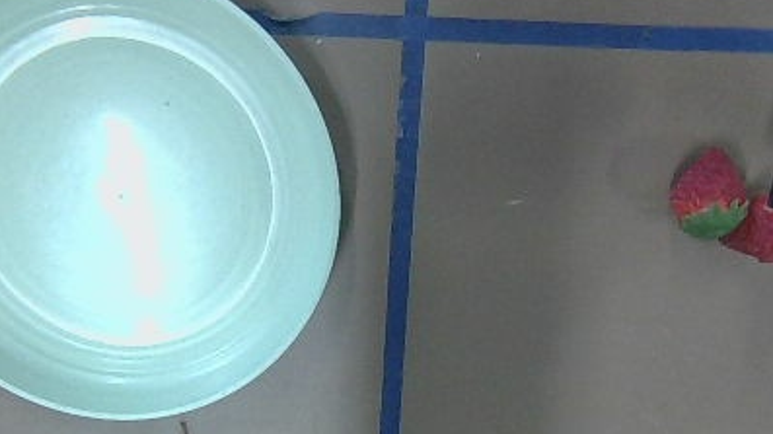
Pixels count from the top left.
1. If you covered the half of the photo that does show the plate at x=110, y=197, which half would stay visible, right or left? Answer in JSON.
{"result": "right"}
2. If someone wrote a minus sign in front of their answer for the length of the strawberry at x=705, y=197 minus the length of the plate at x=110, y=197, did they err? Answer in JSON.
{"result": "no"}
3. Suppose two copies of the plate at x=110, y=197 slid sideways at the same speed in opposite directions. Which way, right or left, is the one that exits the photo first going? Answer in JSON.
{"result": "left"}
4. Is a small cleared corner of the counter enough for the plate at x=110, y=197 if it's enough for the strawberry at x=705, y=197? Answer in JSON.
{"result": "no"}
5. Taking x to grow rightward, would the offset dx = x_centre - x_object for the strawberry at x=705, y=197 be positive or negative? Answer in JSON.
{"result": "negative"}
